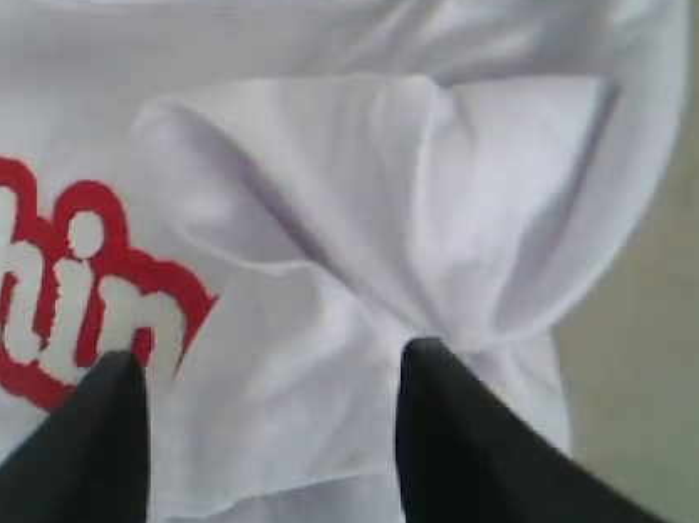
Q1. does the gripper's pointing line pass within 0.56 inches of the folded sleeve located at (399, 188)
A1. Nope.

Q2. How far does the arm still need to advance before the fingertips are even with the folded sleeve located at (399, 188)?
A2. Approx. 61 millimetres.

